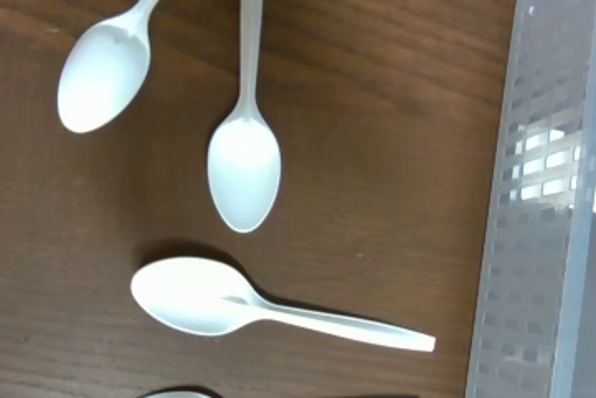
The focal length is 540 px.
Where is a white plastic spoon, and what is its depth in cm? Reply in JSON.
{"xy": [106, 65], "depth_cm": 26.2}
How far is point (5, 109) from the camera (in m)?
0.258
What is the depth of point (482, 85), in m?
0.312
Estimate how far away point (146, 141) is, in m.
0.272
